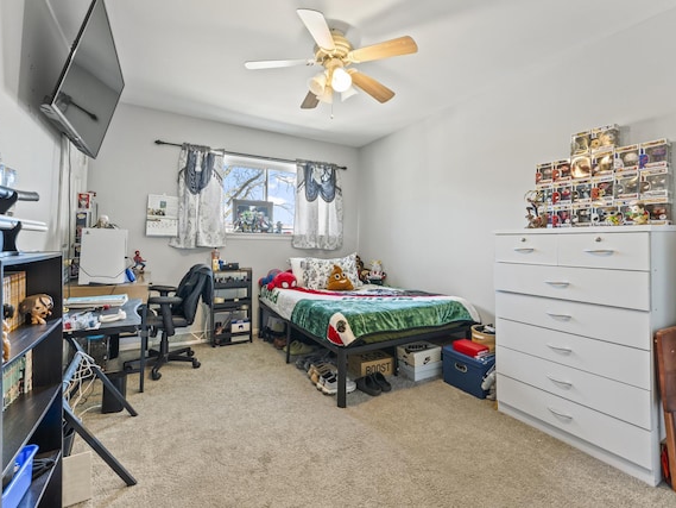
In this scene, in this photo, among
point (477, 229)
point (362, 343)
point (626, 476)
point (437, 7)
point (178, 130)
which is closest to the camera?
point (626, 476)

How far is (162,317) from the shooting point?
9.57 feet

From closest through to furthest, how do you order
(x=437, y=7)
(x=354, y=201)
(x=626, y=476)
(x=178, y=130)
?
(x=626, y=476)
(x=437, y=7)
(x=178, y=130)
(x=354, y=201)

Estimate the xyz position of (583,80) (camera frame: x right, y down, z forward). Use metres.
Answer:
(1.79, -1.26, 2.43)

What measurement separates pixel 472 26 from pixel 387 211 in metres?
2.42

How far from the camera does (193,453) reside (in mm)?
1860

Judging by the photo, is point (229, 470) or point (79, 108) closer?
point (229, 470)

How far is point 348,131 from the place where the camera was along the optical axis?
14.0 feet

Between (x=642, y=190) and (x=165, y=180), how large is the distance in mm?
4179

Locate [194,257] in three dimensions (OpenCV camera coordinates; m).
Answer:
(-1.65, 0.04, 3.94)

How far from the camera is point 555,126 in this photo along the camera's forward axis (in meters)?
2.61

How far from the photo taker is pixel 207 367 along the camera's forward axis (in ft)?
10.3

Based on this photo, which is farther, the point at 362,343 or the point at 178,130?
the point at 178,130

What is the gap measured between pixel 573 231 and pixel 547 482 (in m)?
1.31

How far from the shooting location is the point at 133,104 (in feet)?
11.8

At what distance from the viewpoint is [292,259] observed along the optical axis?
4092 millimetres

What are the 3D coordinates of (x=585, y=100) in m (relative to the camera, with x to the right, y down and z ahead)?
(1.79, -1.11, 2.43)

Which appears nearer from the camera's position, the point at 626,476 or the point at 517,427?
the point at 626,476

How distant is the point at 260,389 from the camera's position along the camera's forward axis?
267 centimetres

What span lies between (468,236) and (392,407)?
5.88ft

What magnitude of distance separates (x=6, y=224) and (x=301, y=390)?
212 centimetres

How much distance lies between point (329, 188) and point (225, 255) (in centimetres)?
164

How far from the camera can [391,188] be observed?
4.37 metres
